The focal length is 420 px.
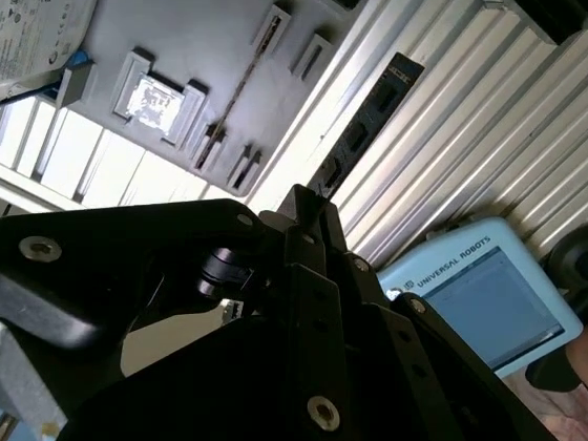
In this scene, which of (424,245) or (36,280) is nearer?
(36,280)

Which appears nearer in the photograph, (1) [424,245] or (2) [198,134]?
(2) [198,134]

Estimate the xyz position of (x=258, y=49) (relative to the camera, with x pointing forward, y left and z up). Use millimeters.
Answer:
(318, 27, 130)

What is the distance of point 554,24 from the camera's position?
7.90 inches

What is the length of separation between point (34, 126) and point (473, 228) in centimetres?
39.6

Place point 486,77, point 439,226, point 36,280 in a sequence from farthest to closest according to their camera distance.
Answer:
point 439,226 → point 486,77 → point 36,280

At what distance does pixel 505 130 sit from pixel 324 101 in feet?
0.53

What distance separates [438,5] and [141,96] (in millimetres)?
240

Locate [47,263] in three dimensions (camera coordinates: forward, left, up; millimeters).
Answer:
(69, 42, -7)

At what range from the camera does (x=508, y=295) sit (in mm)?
415

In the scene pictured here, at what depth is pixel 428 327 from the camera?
107mm

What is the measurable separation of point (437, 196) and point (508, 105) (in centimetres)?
9.8

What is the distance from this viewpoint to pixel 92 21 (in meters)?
0.31

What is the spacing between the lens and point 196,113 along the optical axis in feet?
1.13

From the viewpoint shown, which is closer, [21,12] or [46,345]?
[46,345]

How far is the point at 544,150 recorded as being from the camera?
376 millimetres

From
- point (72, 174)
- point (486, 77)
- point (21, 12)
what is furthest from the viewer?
point (72, 174)

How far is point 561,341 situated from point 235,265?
48.1cm

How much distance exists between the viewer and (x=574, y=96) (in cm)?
35.2

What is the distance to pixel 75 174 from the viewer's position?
37.9 cm

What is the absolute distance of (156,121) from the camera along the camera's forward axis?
0.34 m

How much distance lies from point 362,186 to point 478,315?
0.19m

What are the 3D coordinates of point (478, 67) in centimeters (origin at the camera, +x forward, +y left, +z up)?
(33.9, -15.0, 12.4)
